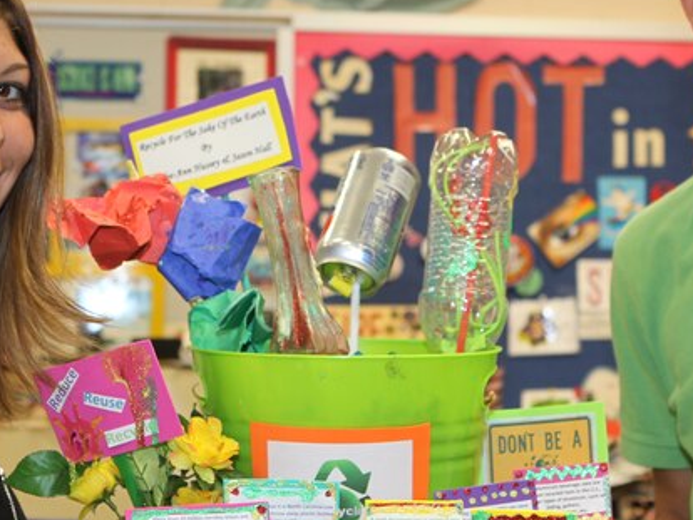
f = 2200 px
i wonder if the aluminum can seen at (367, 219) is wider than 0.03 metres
Yes.
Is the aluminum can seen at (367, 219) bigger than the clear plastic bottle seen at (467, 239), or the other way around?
The clear plastic bottle.
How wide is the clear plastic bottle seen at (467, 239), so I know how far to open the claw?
Approx. 0.07 metres.
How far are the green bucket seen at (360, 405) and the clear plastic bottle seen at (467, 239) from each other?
Approx. 0.23 metres.
